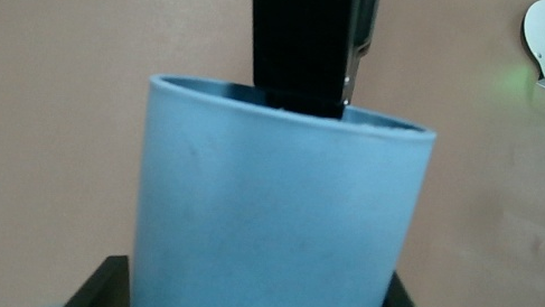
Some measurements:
> depth of the light blue cup at x=271, y=241
I need it in inches. Reply in plain English.
I'd estimate 3in.
> wrist view, fingers at the light blue cup at x=271, y=241, up or down? Reply in plain English.
Up in the wrist-cam view.
